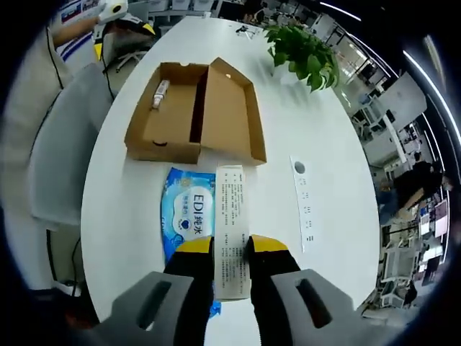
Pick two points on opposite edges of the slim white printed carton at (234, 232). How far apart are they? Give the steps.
Actual span ≈ 2.7 cm
Edge pixels: (214, 233), (249, 232)
Apparent span = √((249 − 214)² + (233 − 232)²) = 35 px
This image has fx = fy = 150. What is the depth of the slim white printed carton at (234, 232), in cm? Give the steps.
Depth = focal length × actual span / apparent span = 150 × 2.7 / 35 = 11.6 cm
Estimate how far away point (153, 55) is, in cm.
47.0
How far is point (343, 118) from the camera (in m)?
0.67
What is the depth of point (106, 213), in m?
0.24
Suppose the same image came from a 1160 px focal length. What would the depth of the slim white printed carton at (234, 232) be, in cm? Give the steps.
Depth = focal length × actual span / apparent span = 1160 × 2.7 / 35 = 89.5 cm
